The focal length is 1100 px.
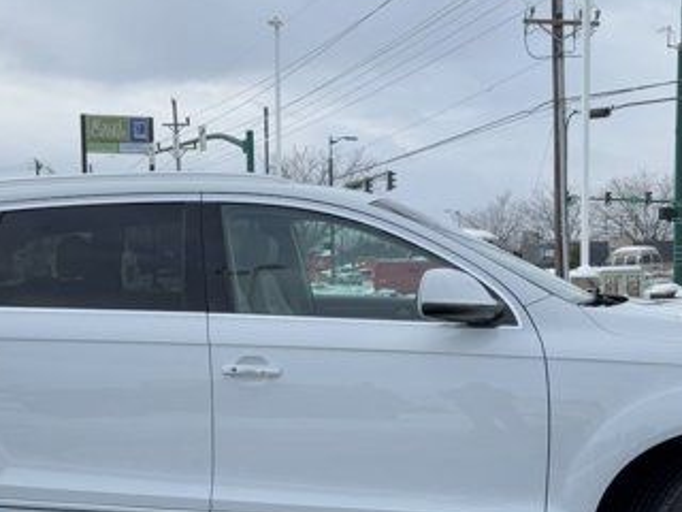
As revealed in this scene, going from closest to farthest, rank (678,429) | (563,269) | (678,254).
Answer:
(678,429), (563,269), (678,254)

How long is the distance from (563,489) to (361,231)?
1.26 metres

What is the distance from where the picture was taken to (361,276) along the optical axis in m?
4.50

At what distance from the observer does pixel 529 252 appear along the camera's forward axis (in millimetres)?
46796

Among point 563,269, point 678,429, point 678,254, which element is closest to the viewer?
point 678,429

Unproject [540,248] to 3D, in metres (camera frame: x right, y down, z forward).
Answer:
(9.61, -0.34, 53.09)

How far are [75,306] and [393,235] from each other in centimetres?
127

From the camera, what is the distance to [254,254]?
432cm

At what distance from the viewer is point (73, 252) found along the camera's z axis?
438cm

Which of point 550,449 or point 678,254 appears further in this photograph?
point 678,254

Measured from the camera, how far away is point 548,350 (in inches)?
158

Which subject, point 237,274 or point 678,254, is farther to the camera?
point 678,254

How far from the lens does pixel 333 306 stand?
4320 millimetres

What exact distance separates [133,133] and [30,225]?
54.9 meters

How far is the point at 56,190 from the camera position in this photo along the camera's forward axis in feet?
14.8

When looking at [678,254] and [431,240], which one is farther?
[678,254]

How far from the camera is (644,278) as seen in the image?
3809 centimetres

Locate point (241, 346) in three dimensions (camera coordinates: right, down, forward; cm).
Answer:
(-37, 34, 410)

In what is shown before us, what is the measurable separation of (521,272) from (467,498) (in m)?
0.88

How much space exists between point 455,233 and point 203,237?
989mm

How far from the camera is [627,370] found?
3973 mm

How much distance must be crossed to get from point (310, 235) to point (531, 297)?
92 centimetres

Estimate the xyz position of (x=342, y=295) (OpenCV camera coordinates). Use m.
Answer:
(0.00, 0.16, 4.38)
